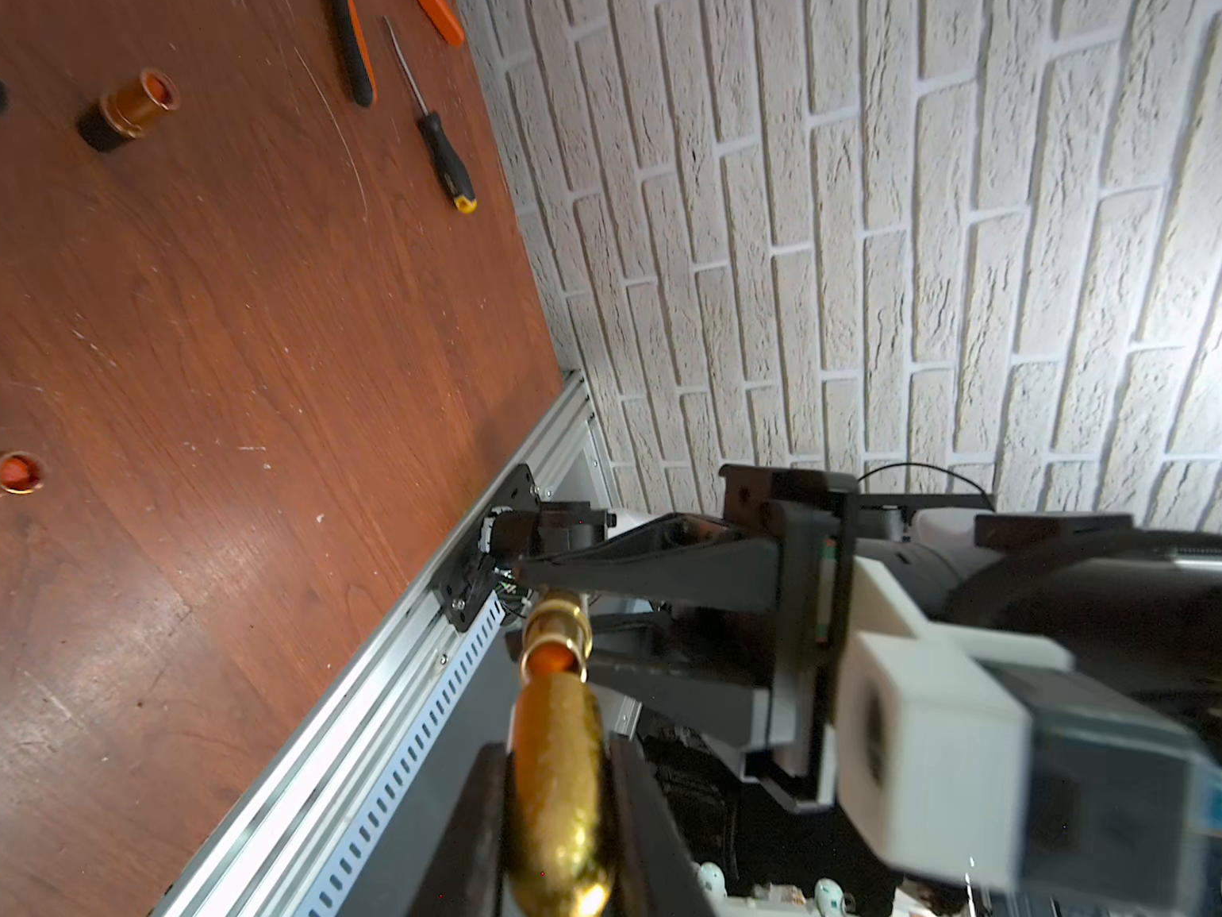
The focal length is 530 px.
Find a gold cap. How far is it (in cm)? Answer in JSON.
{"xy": [559, 789], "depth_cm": 7.8}
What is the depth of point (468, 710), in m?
0.546
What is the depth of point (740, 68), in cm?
53.6
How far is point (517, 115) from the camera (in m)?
0.646
